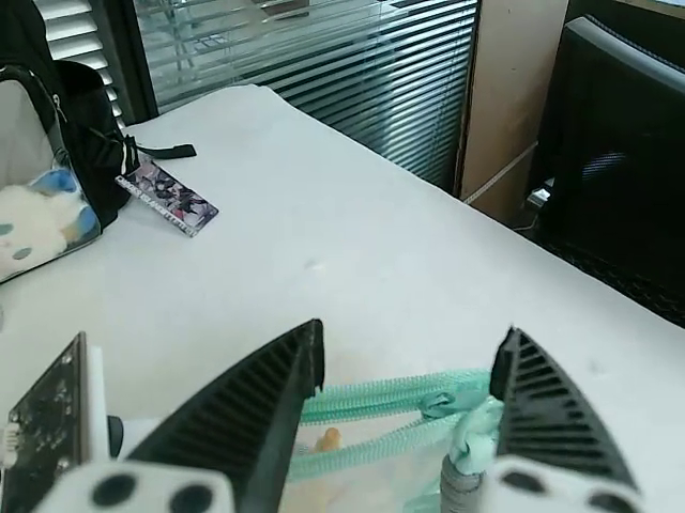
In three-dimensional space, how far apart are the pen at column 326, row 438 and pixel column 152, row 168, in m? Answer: 0.351m.
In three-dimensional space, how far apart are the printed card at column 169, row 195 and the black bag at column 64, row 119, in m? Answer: 0.122m.
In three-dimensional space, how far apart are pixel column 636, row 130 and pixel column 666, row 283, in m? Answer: 0.216m.
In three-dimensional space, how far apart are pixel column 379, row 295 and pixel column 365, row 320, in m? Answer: 0.034m.
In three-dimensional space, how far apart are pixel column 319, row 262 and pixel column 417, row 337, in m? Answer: 0.130m.
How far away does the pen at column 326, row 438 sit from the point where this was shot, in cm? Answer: 35.7cm.
